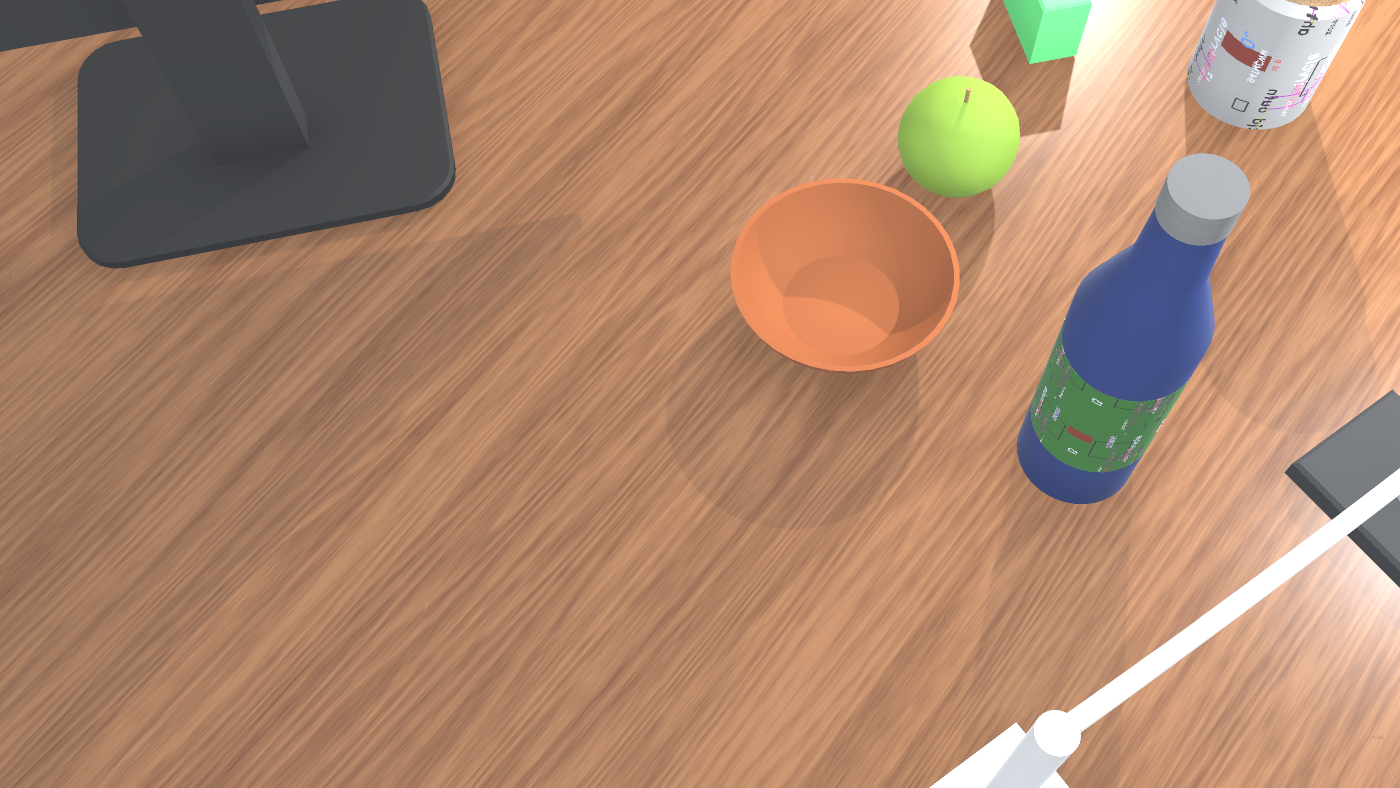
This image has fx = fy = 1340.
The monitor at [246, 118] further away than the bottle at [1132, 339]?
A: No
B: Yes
B
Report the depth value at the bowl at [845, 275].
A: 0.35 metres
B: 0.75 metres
B
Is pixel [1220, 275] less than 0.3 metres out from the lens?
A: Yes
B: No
B
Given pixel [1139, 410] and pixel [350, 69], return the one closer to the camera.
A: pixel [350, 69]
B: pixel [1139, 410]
B
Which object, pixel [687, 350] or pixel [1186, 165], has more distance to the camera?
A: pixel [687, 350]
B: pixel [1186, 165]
A
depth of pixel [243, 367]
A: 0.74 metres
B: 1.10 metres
A
